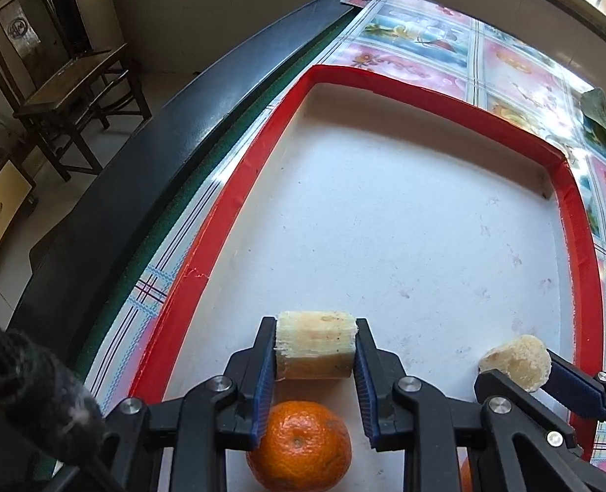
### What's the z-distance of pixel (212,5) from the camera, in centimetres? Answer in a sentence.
The depth is 102.7 cm.

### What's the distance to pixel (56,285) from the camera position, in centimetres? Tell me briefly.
Depth: 13.2 cm.

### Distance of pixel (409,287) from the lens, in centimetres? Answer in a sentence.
I'd say 13.8 cm.

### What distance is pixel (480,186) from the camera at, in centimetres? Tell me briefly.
Estimated at 16.9 cm.

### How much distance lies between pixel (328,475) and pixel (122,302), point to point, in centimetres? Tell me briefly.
Roughly 12.5 cm.

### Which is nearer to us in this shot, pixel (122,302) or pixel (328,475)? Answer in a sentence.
The nearer one is pixel (328,475).

